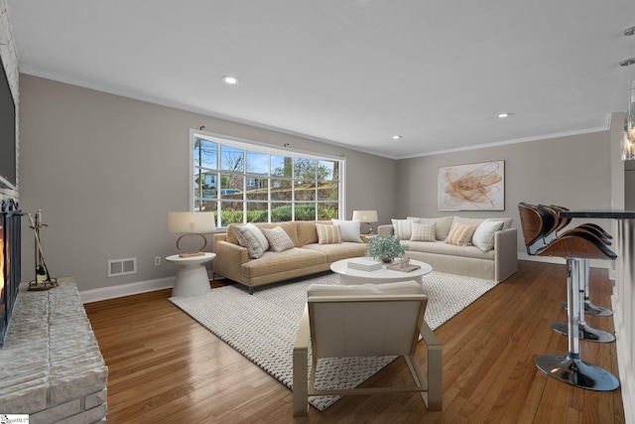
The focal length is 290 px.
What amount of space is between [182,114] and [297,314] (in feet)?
10.1

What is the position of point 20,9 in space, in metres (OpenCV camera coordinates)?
(-2.06, -1.40, 2.02)

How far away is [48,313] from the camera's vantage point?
5.71 ft

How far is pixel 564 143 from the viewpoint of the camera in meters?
5.22

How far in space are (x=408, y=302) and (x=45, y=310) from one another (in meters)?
2.16

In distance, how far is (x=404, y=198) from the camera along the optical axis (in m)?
7.56

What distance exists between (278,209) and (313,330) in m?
4.04

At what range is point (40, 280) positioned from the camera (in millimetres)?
2254

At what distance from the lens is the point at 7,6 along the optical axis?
1.98 metres

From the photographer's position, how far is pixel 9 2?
6.40ft

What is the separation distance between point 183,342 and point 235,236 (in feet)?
6.01

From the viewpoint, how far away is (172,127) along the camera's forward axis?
153 inches

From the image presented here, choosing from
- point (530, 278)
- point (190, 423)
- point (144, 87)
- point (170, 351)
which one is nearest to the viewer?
point (190, 423)

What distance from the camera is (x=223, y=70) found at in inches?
113

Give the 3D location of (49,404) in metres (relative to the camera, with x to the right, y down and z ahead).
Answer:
(-0.98, 0.70, 1.06)

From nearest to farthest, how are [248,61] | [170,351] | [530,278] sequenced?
[170,351]
[248,61]
[530,278]

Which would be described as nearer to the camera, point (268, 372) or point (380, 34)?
point (268, 372)

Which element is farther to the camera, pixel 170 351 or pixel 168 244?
pixel 168 244

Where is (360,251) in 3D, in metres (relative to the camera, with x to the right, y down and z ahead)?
(0.71, 0.65, 4.76)

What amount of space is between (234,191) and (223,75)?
211 cm

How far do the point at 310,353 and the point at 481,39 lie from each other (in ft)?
9.10

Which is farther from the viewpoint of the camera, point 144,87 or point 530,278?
point 530,278

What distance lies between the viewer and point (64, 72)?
2.99m
